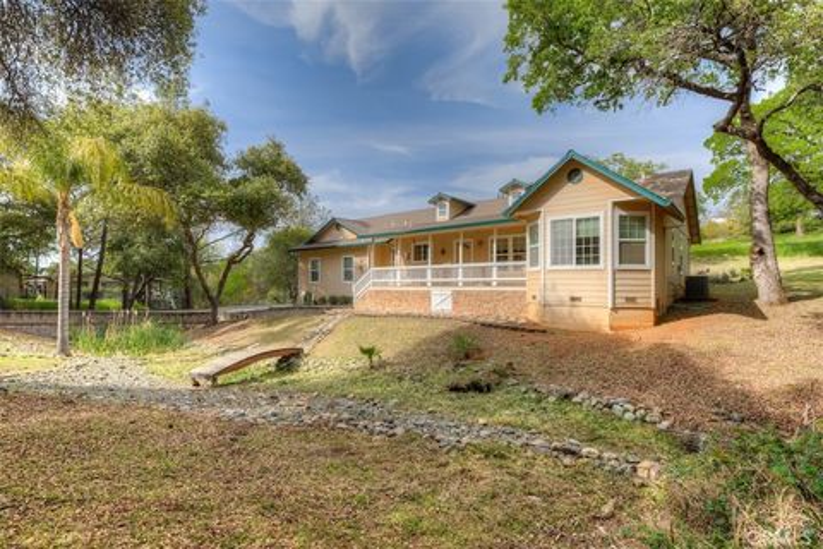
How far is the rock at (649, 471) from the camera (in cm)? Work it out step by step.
Edges: (635, 469), (660, 469)
Real span ≈ 28.8 cm
Span in the image = 660 - 635 = 25 px
Focal length ≈ 440 px
Depth = focal length × real span / span in the image = 440 × 28.8 / 25 = 506.9 cm
